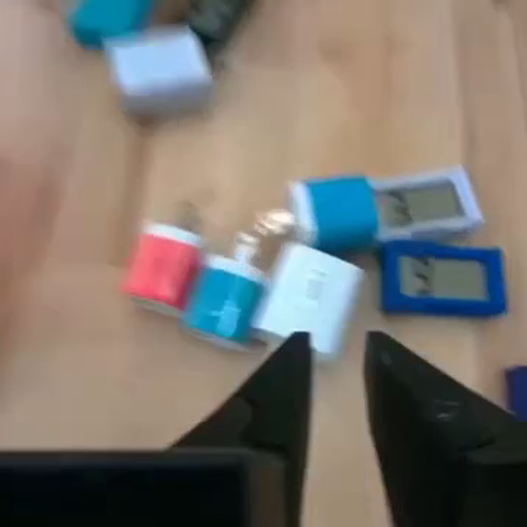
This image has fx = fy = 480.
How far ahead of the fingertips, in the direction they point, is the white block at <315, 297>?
9.7 centimeters

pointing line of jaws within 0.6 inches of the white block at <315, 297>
no

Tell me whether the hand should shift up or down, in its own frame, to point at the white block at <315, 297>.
down

